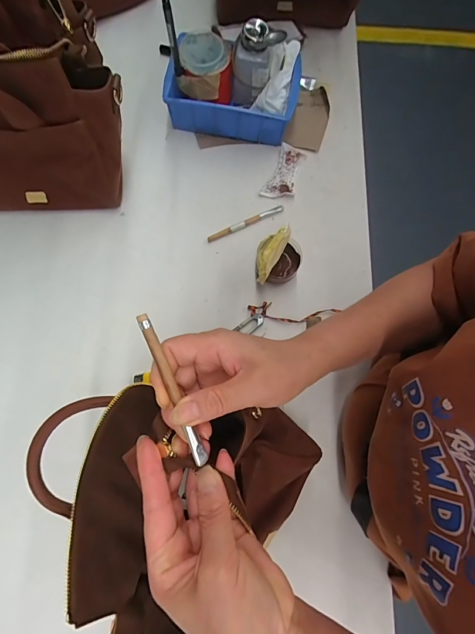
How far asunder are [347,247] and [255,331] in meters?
0.202

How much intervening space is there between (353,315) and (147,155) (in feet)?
1.430

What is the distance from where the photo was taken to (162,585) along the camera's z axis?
199 mm

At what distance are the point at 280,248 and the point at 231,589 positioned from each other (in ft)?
1.178

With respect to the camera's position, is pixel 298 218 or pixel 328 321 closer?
pixel 328 321

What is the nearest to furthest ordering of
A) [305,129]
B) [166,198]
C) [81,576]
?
1. [81,576]
2. [166,198]
3. [305,129]

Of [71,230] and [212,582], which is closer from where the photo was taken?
[212,582]

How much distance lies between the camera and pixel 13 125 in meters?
0.375

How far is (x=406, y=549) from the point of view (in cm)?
24.6

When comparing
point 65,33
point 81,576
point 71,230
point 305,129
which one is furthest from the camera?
point 305,129

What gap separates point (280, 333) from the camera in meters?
0.484

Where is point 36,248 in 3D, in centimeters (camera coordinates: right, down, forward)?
(-29.5, -10.1, 48.3)

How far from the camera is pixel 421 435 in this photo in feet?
0.782

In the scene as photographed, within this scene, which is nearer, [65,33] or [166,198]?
[65,33]

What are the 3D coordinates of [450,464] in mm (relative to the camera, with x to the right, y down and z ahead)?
(140, 96, 217)

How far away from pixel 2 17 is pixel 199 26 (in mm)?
372

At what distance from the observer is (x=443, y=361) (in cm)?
22.7

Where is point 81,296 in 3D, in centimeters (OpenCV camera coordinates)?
(-22.6, -3.0, 47.9)

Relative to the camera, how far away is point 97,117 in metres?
0.391

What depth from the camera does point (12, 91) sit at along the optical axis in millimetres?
357

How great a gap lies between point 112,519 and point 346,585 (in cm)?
31.7

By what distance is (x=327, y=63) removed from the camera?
0.605 metres

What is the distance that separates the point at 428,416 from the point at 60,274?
0.484 metres
